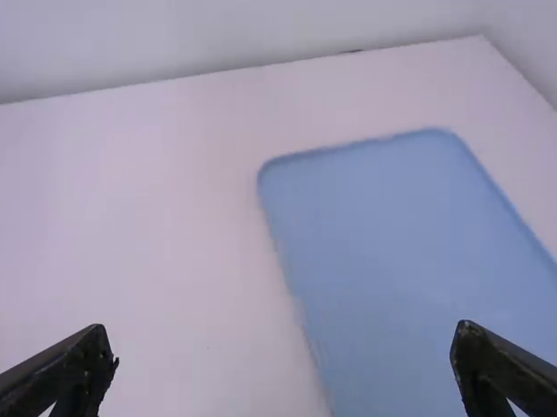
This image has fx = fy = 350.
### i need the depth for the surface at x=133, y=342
11.6 inches

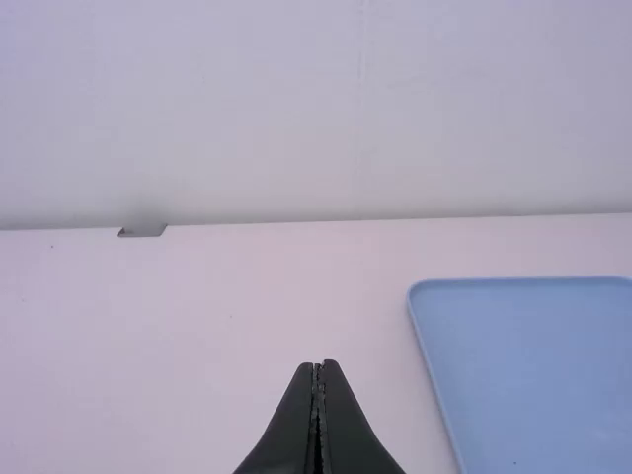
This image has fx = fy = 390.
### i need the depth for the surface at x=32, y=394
12.7 inches

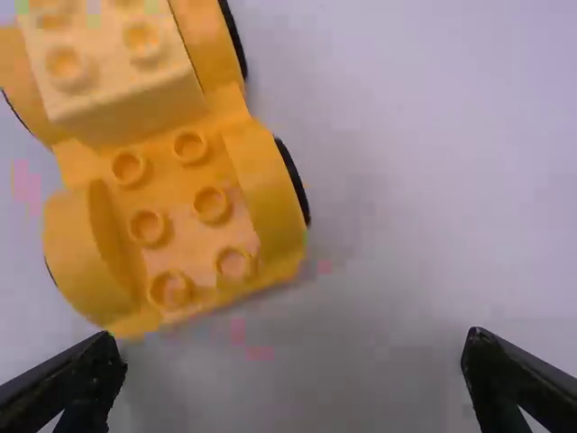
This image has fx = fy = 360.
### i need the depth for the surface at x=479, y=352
3.4 inches

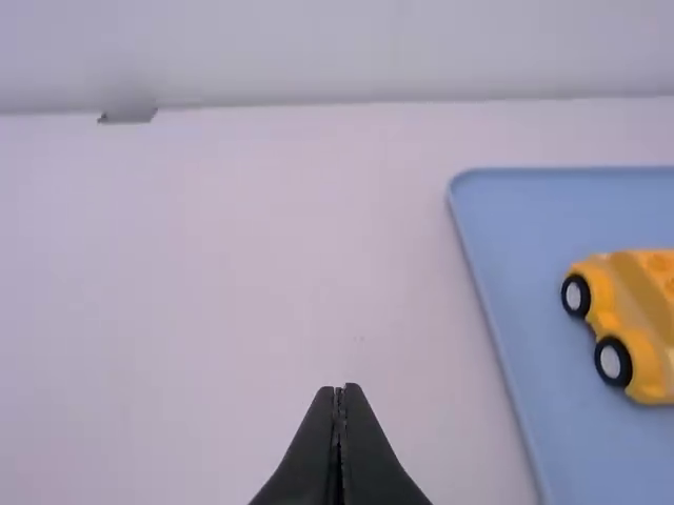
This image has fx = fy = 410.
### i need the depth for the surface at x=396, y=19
18.6 inches

